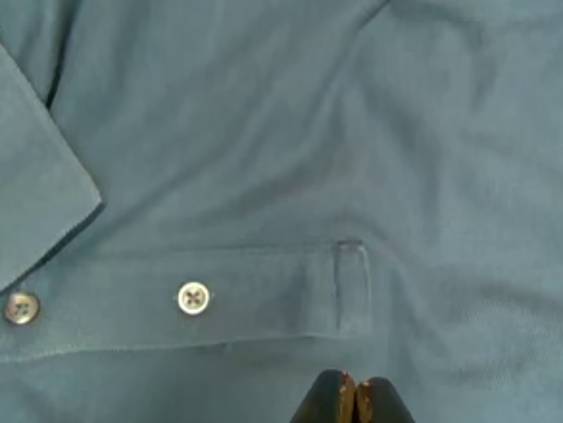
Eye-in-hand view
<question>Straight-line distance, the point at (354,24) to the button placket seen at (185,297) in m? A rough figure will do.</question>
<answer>approx. 0.13 m</answer>
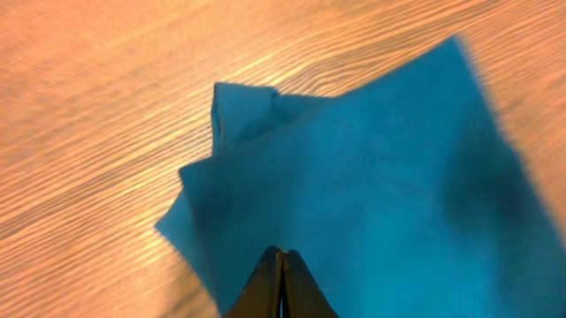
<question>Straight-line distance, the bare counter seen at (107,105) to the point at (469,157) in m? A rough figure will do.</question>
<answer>approx. 0.28 m</answer>
